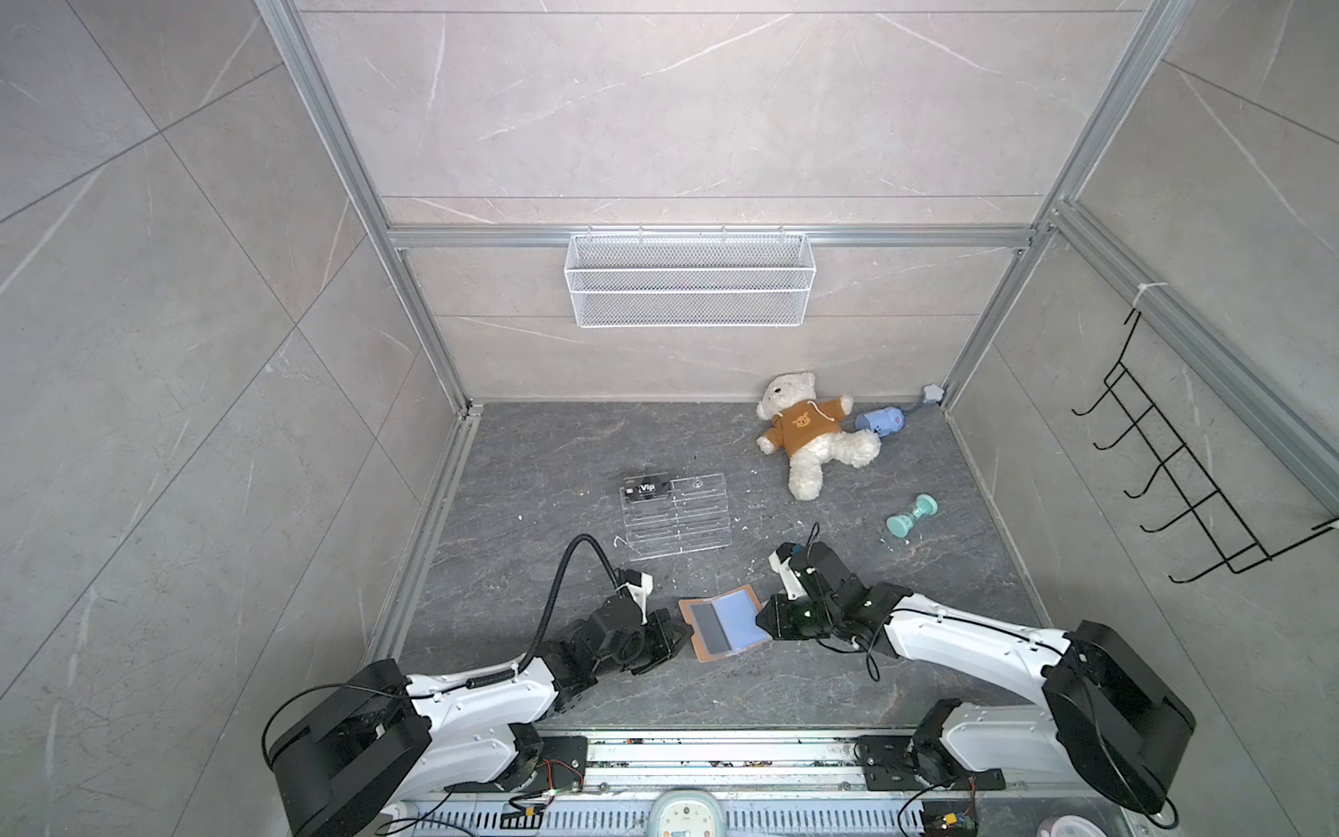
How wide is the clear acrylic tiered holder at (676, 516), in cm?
20.5
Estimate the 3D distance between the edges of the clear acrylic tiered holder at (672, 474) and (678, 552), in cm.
15.1
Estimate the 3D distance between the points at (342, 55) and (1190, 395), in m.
1.28
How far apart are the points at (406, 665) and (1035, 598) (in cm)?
114.8
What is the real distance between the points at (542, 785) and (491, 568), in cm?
37.7
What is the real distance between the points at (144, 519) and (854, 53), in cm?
105.7
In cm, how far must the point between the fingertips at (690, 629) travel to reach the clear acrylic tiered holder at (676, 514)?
22.0
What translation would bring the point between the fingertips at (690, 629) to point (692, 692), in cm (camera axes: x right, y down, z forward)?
0.3, 9.9, -0.8
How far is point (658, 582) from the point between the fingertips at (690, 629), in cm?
13.1
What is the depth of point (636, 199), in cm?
89.7
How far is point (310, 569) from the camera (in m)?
0.77
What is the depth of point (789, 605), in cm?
77.7
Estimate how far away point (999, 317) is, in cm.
106.1
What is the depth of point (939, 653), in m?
0.56
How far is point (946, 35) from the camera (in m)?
0.73
